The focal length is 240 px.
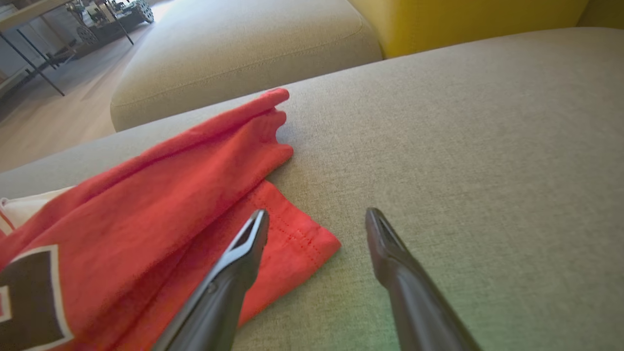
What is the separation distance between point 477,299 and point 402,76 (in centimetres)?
20.1

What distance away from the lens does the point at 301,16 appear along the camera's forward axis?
1.510 ft

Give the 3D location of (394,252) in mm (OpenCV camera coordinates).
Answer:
(27, 19, 80)

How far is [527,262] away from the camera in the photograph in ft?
0.36

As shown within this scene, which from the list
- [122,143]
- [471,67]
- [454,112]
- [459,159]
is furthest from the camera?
[122,143]

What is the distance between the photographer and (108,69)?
63.80 inches

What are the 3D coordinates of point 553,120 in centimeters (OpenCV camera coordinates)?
(16.8, -5.2, 16.0)

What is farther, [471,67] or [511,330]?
[471,67]

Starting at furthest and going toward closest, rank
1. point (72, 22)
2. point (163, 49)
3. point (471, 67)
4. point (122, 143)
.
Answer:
1. point (72, 22)
2. point (163, 49)
3. point (122, 143)
4. point (471, 67)

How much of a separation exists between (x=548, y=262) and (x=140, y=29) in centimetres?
304.2

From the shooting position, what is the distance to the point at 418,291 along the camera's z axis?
6.6 cm

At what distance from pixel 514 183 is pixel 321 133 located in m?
0.13

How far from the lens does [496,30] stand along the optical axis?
364 mm

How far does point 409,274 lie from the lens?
71 mm

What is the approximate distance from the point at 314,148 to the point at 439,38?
359 millimetres

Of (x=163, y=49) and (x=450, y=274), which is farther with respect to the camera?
(x=163, y=49)

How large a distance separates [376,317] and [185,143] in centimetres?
13.8

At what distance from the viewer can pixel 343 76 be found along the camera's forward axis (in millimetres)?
248

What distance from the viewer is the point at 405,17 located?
15.02 inches

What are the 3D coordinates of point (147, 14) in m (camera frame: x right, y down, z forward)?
(-1.560, -1.715, 2.187)

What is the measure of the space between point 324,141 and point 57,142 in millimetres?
1632

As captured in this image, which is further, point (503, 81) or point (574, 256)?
point (503, 81)

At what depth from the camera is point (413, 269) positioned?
7.3cm
